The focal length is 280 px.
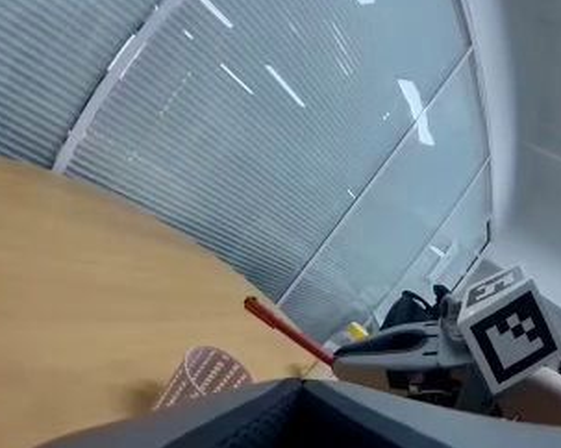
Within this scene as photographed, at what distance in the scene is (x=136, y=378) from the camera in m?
0.294

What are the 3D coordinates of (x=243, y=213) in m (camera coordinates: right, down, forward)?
(-0.141, -0.039, 1.060)

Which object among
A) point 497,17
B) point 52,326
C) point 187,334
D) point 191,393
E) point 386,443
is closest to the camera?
point 386,443

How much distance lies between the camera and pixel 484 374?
15.6 cm

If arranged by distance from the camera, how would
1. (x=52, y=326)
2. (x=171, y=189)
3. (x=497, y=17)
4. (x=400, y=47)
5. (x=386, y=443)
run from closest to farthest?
(x=386, y=443)
(x=52, y=326)
(x=171, y=189)
(x=400, y=47)
(x=497, y=17)

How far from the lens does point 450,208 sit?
1.991 metres

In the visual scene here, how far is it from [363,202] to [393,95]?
536 millimetres

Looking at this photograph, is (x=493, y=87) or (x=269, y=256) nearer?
(x=269, y=256)

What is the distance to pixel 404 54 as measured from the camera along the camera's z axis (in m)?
1.071

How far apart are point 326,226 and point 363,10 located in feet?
3.071

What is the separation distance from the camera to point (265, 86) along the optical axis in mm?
871

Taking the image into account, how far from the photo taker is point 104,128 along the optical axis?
69.2cm

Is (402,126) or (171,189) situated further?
(402,126)

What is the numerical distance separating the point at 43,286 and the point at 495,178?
299.9 centimetres

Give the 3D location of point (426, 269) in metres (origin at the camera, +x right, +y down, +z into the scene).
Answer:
(1.318, 0.400, 2.303)

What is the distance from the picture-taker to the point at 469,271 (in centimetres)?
328.4

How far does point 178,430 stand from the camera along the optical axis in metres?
0.062

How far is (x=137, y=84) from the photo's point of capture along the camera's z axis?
2.251 feet

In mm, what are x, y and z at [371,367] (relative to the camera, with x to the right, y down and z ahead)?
(80, 128, 222)

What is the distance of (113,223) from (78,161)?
0.240 metres

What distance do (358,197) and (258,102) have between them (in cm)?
69.7

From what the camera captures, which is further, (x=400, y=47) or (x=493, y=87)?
(x=493, y=87)

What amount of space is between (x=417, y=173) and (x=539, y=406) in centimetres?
154.9
